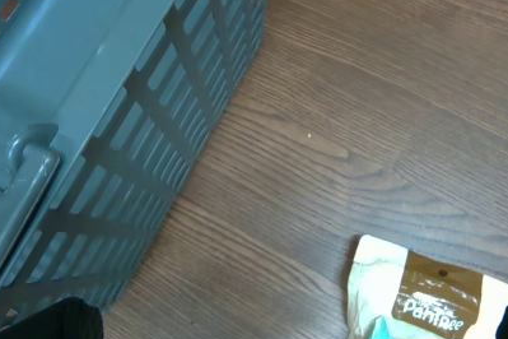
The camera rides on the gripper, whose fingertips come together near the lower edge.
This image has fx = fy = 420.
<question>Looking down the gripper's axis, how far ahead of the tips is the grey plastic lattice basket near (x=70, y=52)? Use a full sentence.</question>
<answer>Measured along the approach axis, the fingertips are short of the grey plastic lattice basket near (x=70, y=52) by 36.1 cm.</answer>
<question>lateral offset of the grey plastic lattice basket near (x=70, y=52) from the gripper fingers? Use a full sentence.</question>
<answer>The lateral shift required before the jaws line up with the grey plastic lattice basket near (x=70, y=52) is 22.8 cm left.</answer>
